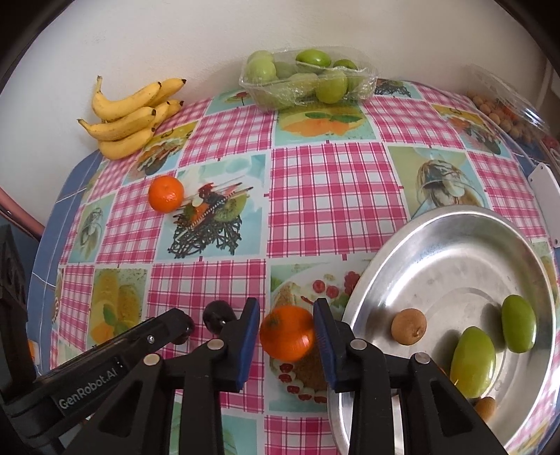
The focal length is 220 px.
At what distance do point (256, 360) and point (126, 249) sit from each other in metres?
0.199

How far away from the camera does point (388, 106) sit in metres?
0.246

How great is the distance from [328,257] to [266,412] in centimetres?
13.0

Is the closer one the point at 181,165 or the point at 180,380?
the point at 180,380

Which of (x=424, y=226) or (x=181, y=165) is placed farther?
(x=181, y=165)

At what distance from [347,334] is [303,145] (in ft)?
0.639

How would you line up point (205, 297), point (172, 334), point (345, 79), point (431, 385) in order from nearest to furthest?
point (431, 385) < point (172, 334) < point (205, 297) < point (345, 79)

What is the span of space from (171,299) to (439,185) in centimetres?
28.2

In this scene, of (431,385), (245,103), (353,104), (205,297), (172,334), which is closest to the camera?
(431,385)

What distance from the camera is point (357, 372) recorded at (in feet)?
0.202

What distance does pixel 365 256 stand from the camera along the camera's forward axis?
6.18 inches

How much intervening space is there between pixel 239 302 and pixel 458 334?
181 millimetres

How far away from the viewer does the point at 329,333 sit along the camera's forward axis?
83 mm

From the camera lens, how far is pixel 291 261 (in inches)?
6.57

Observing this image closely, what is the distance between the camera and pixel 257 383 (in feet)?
0.415

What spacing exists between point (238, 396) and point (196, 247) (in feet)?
0.442

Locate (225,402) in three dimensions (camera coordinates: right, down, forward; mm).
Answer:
(-43, 132, 122)

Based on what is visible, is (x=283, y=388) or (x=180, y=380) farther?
(x=283, y=388)

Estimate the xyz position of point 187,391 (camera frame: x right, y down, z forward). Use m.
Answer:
(-0.030, 0.051, 0.049)

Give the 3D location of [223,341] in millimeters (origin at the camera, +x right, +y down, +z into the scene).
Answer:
(-23, 46, 76)

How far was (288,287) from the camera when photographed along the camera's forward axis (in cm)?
15.8

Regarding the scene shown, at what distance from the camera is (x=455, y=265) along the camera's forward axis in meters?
0.134

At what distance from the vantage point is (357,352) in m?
0.069
